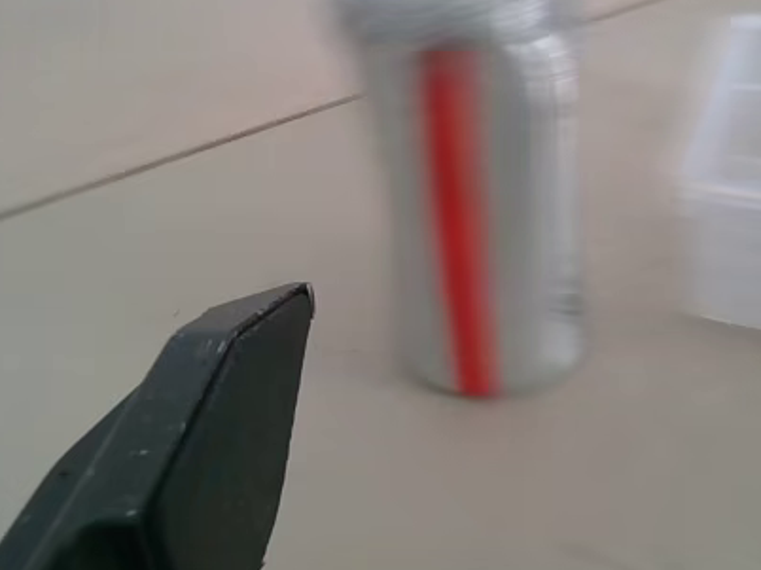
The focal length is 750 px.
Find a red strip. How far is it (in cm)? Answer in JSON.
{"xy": [447, 69], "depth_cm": 13.6}
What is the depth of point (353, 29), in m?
0.136
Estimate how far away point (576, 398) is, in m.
0.178
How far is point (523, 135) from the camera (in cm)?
14.7
